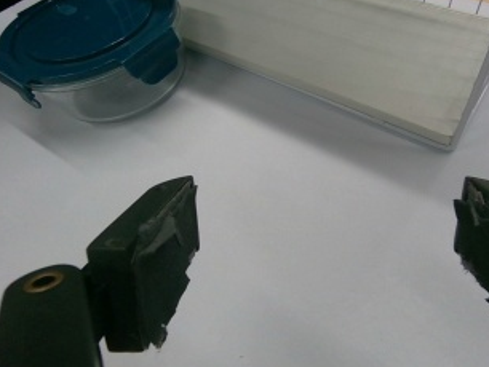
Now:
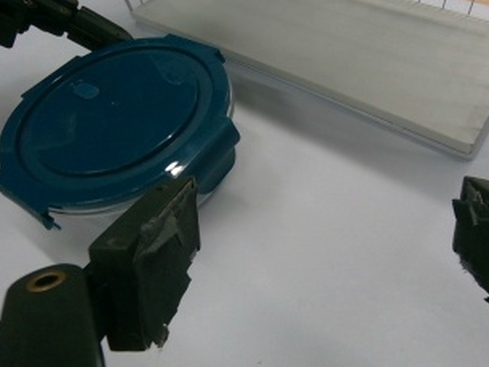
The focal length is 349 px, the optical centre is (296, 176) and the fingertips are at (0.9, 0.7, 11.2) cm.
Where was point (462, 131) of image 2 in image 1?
[441, 123]
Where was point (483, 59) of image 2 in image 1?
[463, 52]
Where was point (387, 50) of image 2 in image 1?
[369, 44]
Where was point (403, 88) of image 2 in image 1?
[384, 82]
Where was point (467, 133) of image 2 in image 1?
[446, 125]
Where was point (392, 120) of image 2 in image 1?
[372, 114]
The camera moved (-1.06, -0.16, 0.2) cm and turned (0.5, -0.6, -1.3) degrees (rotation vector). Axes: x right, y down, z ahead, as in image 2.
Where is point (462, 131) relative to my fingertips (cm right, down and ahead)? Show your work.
In image 1: (441, 123)
Lens distortion: small
With the camera's turn undone = (441, 123) rotated by (-0.5, 0.6, 1.3) degrees = (446, 129)
Disparity in x = 446 − 462 = -16 px
Pixels from centre = 446 − 296 = 150 px
Depth = (focal length × move right − pixels from centre × move ahead) ÷ disparity = (349 × (-1.06) − 150 × 0.2) ÷ (-16) = (-369.94 − 30) ÷ (-16) = -399.94 ÷ (-16) = 25.0 cm
Right of the camera = (x − centre x) × depth ÷ focal length = (462 − 296) × 25.0 ÷ 349 = 11.9 cm
Down from the camera = (y − centre y) × depth ÷ focal length = (131 − 176) × 25.0 ÷ 349 = -3.2 cm
Offset = (right, down, depth) − fingertips = (11.9, -3.2, 25.0) − (0.9, 0.7, 11.2) = (11.0, -3.9, 13.8) cm
If I closed now, would that point be between the fingertips? no
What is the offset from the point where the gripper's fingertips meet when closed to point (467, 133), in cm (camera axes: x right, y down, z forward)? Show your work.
In image 1: (446, 125)
Lens distortion: small
With the camera's turn undone = (446, 125) rotated by (-0.5, 0.6, 1.3) degrees = (451, 131)
Disparity in x = 451 − 467 = -16 px
Pixels from centre = 451 − 296 = 155 px
Depth = (focal length × move right − pixels from centre × move ahead) ÷ disparity = (349 × (-1.06) − 155 × 0.2) ÷ (-16) = (-369.94 − 31) ÷ (-16) = -400.94 ÷ (-16) = 25.1 cm
Right of the camera = (x − centre x) × depth ÷ focal length = (467 − 296) × 25.1 ÷ 349 = 12.3 cm
Down from the camera = (y − centre y) × depth ÷ focal length = (133 − 176) × 25.1 ÷ 349 = -3.1 cm
Offset = (right, down, depth) − fingertips = (12.3, -3.1, 25.1) − (0.9, 0.7, 11.2) = (11.4, -3.8, 13.9) cm
If I closed now, would that point be between the fingertips? no
